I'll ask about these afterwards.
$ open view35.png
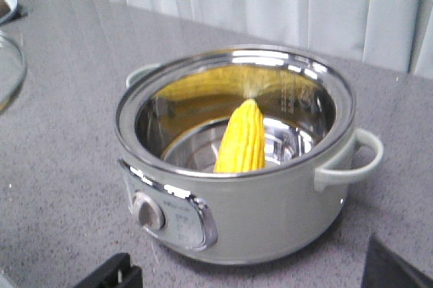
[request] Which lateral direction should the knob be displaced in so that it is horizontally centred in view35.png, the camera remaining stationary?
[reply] Right.
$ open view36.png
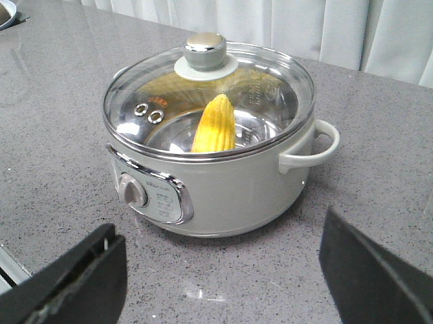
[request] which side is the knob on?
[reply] Left.
